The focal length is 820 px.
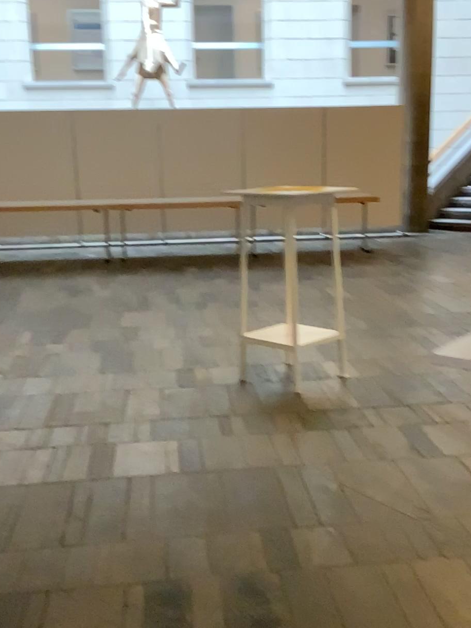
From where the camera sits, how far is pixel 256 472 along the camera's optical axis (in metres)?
3.71

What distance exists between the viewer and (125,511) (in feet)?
11.0

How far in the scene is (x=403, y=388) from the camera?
15.9 feet

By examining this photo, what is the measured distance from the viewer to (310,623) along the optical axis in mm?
2548

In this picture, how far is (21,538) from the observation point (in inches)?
124

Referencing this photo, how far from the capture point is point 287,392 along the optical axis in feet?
15.7

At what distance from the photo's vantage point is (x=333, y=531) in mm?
3135

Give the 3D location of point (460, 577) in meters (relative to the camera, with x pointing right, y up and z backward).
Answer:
(0.77, -0.90, -2.77)

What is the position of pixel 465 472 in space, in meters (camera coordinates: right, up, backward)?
(1.03, -0.71, -3.64)

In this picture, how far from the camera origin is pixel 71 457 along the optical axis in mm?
3962

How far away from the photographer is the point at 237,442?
4108 millimetres
